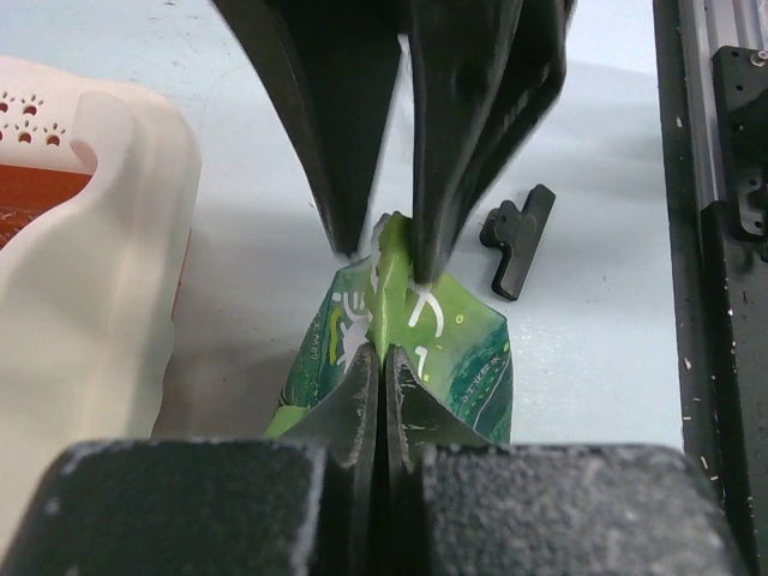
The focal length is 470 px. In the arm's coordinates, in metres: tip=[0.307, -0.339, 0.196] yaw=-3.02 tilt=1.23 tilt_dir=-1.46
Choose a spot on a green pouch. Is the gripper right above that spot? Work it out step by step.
Green pouch: pixel (454, 336)
Going straight down, the gripper lands at: (376, 409)
Gap right in the image ≈ 0.032 m
Gap up in the image ≈ 0.017 m
Image right, in the arm's axes = (cos(yaw), sin(yaw)) = (cos(-3.02), sin(-3.02)) = (-0.993, -0.121)
Image up, in the arm's axes = (-sin(yaw), cos(yaw)) = (0.121, -0.993)
Move = gap right · image right + gap up · image up = 0.032 · (-0.993, -0.121) + 0.017 · (0.121, -0.993) = (-0.030, -0.021) m
Target = tip + move = (0.307, -0.339) + (-0.030, -0.021) = (0.277, -0.360) m
Distance to move = √((-0.030)² + (-0.021)²) = 0.037 m
Lined up (within 0.02 m)? 0.037 ≥ 0.02, so no
